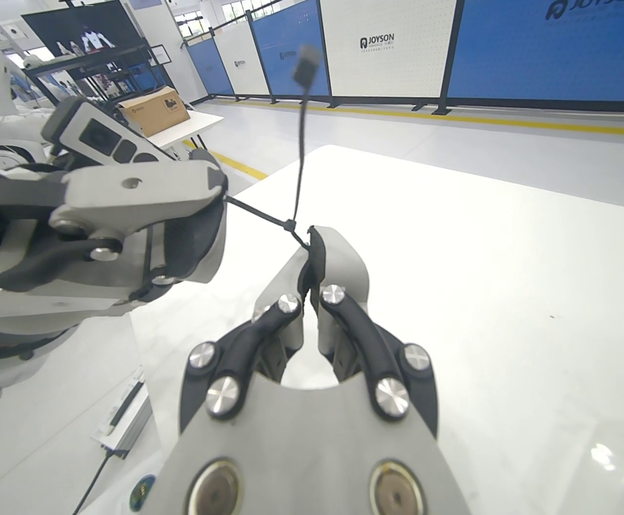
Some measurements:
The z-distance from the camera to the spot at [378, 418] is 5.4 cm.
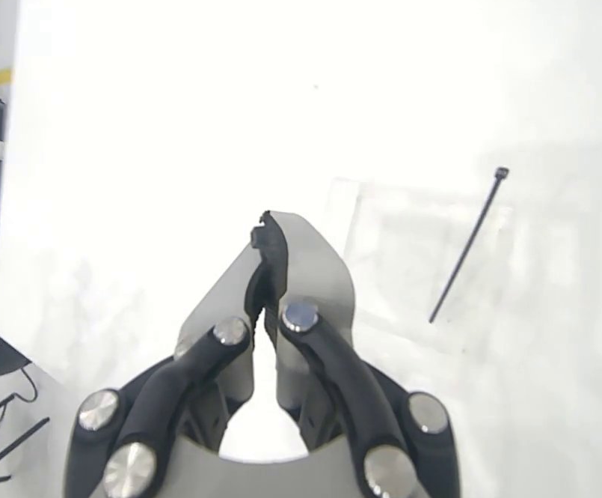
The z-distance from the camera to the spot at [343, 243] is 24.2 cm.
